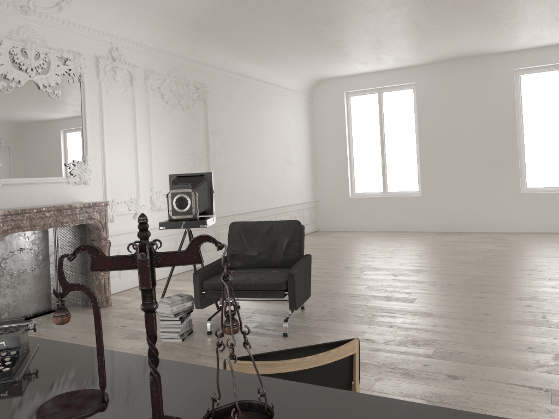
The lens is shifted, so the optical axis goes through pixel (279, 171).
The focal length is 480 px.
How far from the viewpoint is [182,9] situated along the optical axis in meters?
6.68

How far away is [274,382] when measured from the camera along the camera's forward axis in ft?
4.22

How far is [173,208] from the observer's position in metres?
5.11

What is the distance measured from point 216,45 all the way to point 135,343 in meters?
5.48

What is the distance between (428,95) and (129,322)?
8.46m

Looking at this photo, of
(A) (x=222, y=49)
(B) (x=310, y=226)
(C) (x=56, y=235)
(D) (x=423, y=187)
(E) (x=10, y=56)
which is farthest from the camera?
(B) (x=310, y=226)

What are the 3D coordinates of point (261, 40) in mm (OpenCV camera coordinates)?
(-318, -2275, 8386)

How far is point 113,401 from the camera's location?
1222mm

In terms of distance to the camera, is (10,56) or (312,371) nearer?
(312,371)

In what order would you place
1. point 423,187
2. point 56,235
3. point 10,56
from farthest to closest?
point 423,187 → point 56,235 → point 10,56

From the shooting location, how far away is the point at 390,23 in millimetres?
7792

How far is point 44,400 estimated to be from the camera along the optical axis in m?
1.25

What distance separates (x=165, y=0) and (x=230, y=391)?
19.6ft

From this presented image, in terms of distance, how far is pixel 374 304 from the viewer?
5204 millimetres

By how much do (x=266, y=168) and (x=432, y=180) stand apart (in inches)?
152

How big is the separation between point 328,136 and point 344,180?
3.94 ft

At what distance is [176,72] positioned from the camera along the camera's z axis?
25.2 feet

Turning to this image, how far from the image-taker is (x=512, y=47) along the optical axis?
980 cm

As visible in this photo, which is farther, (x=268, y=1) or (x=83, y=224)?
(x=268, y=1)

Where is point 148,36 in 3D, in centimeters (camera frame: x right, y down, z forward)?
(-192, -198, 710)

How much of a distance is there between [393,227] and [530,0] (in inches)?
232

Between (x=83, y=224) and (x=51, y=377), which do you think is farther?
(x=83, y=224)

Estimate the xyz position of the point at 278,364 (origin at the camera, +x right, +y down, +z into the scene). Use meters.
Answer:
(0.00, 0.71, 1.78)
